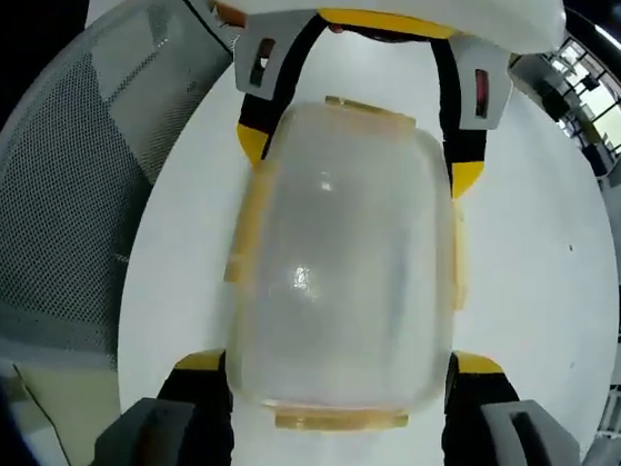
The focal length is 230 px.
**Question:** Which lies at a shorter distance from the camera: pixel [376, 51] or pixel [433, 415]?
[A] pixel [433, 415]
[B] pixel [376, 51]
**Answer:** [A]

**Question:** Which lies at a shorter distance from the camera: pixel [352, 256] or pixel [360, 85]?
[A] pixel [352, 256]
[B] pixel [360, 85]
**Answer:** [A]

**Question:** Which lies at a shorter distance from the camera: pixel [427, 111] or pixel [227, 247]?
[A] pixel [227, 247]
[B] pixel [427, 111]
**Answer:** [A]

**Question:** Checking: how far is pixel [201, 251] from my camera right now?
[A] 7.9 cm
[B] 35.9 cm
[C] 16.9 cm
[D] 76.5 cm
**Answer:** [C]

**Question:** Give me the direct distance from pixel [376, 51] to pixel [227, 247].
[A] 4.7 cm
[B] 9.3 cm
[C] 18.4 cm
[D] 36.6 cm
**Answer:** [D]

